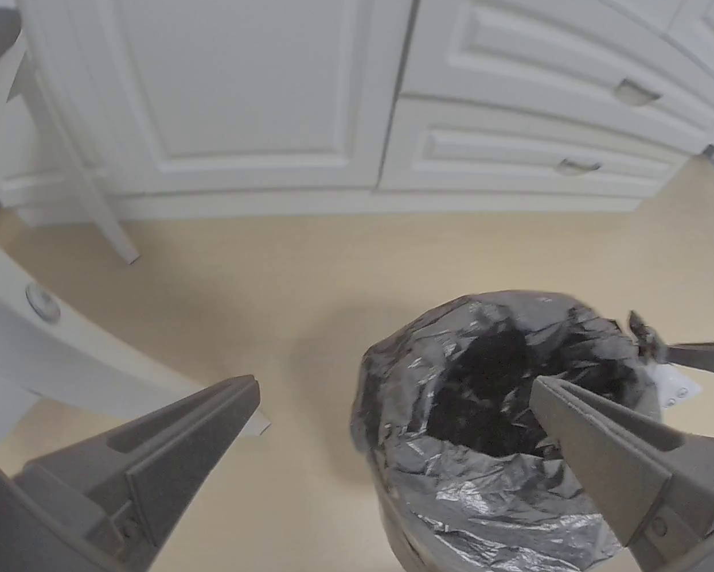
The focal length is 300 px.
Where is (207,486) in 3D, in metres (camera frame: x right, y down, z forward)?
(-0.200, 0.269, 0.344)

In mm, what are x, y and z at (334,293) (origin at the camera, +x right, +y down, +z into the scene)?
(-37, 13, 486)

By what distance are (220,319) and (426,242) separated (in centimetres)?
38.1

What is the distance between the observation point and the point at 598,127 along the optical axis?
0.366 m

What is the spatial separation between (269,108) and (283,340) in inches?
12.75

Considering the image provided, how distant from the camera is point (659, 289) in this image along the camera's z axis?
1.743 ft

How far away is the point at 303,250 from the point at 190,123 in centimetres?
27.0

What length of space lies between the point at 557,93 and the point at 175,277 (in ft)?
2.201

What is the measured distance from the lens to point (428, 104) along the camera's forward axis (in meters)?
0.341

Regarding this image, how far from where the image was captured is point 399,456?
0.167 metres

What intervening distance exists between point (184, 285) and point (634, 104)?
0.824 meters

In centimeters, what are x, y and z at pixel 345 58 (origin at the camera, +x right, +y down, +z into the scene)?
(-1.9, -25.7, 28.1)

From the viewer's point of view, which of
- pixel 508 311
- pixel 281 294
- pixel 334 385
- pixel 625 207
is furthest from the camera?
pixel 625 207

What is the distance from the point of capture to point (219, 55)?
0.261 meters

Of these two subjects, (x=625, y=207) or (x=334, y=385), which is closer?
(x=334, y=385)

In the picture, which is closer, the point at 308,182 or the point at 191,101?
the point at 191,101

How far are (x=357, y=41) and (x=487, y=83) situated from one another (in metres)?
0.177

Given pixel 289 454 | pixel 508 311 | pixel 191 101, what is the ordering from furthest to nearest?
pixel 289 454 → pixel 191 101 → pixel 508 311

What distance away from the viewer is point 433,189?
513 mm

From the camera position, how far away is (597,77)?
0.275 metres

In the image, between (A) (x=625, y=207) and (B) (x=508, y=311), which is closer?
(B) (x=508, y=311)

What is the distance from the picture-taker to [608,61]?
0.250 meters

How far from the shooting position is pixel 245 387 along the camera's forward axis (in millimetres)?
97
